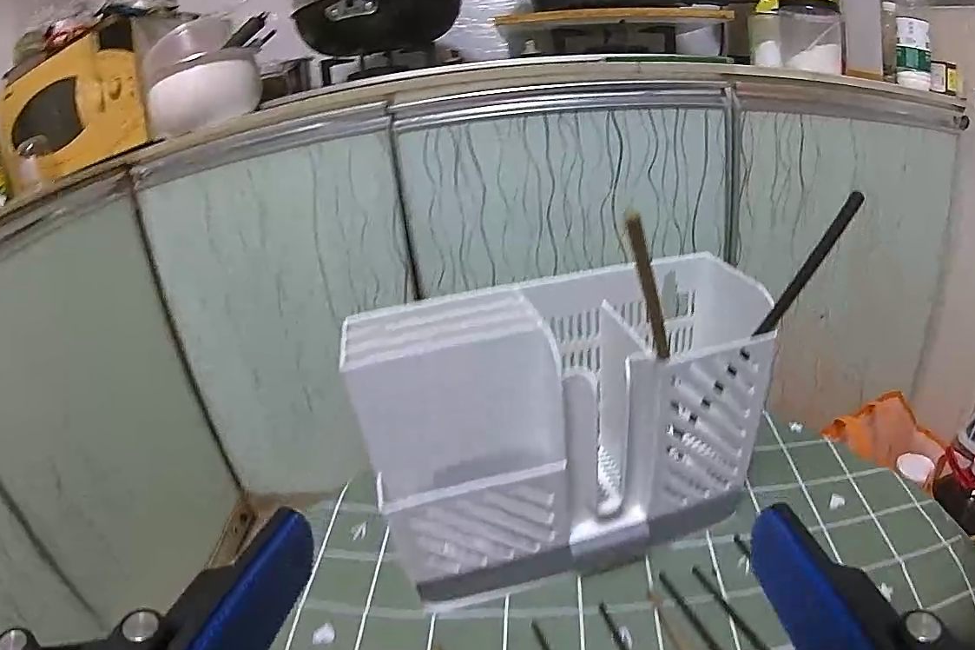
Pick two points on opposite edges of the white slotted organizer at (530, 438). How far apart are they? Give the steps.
Physical size ≈ 18.8 cm
Opposite edges: (545, 279), (602, 566)
Size in the image = √((602 − 545)² + (566 − 279)²) = 293 px
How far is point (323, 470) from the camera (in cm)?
91.3
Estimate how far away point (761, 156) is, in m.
0.626
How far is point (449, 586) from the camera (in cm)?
31.2
